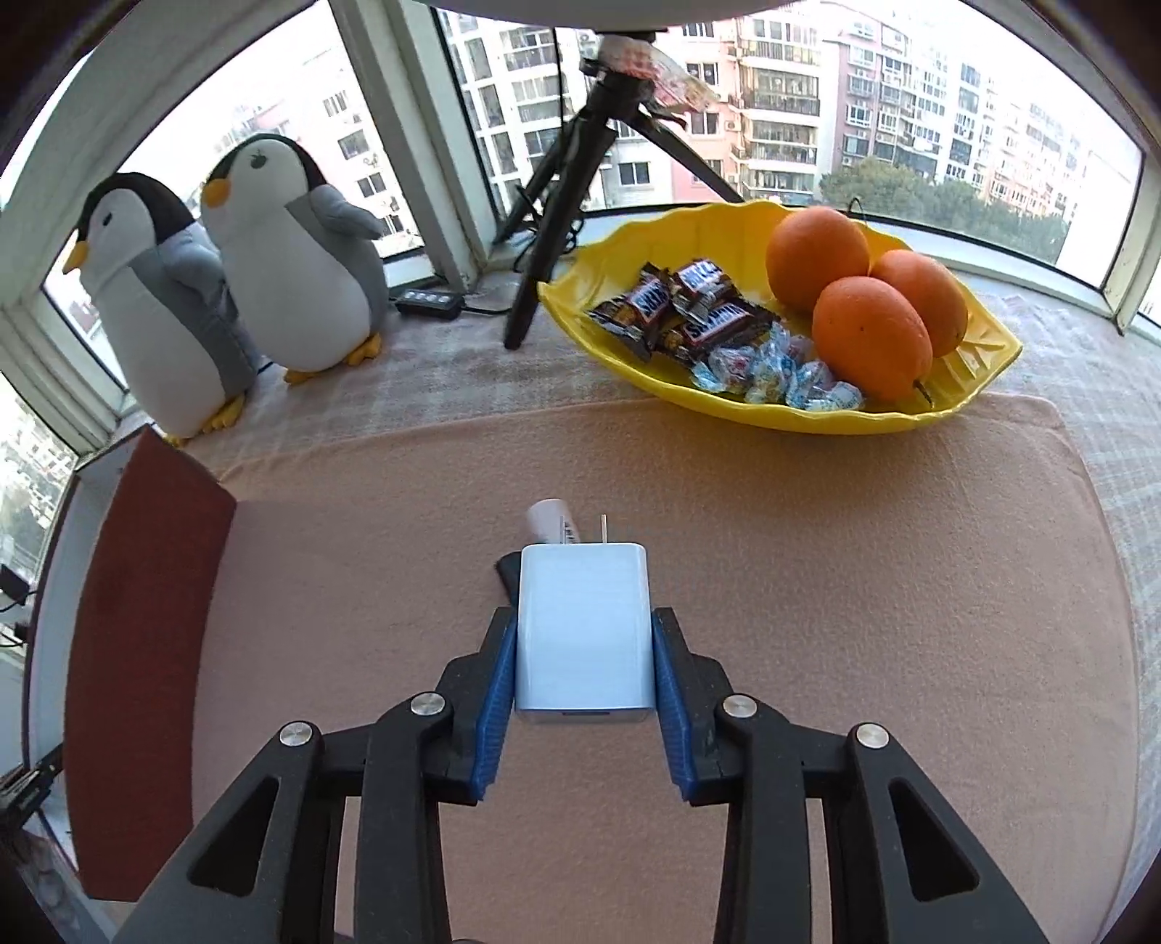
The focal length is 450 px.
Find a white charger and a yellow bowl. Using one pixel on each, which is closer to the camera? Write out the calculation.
White charger: at (582, 611), depth ≈ 10.7 cm
Yellow bowl: at (731, 234), depth ≈ 26.8 cm
Compare the depths: 10.7 < 26.8
Closer: white charger
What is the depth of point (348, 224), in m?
0.235
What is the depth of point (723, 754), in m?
0.067
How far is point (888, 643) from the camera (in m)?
0.159
